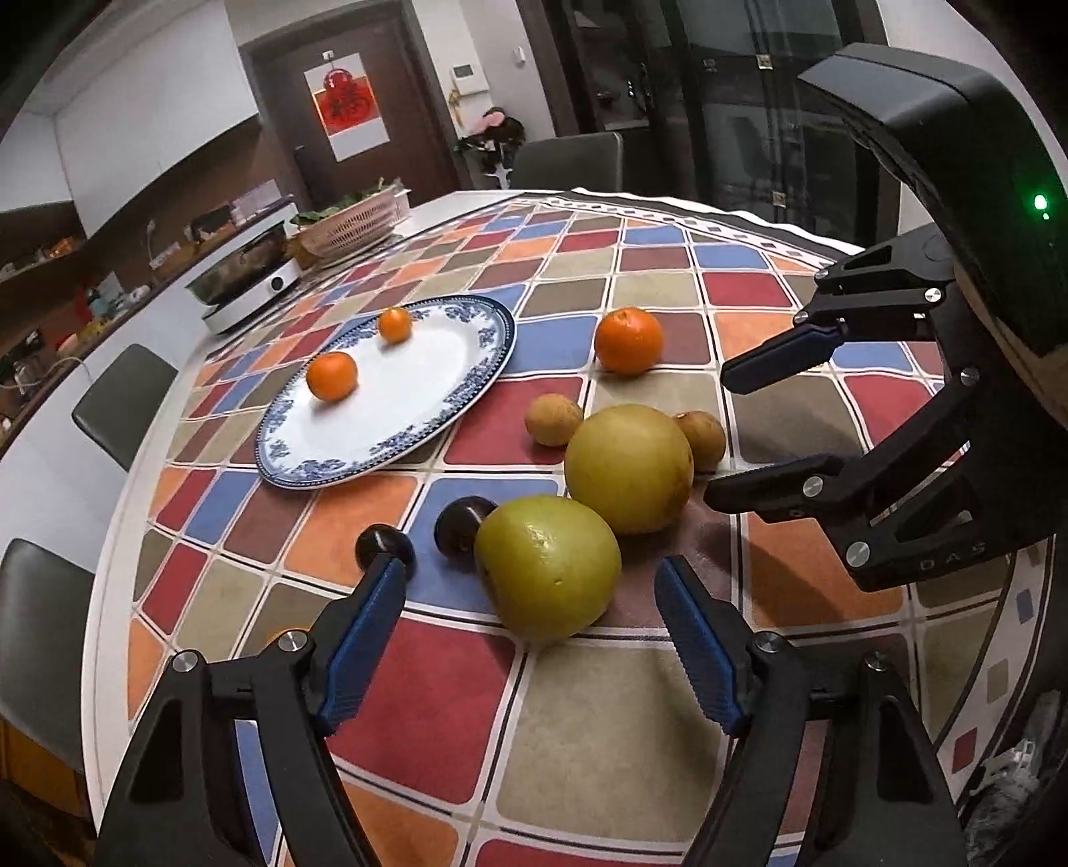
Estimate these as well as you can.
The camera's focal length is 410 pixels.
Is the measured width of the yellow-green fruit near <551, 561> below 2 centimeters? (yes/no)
no
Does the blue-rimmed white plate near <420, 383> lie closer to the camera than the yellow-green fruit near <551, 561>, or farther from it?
farther
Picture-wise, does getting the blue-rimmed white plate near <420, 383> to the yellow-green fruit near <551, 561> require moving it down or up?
down
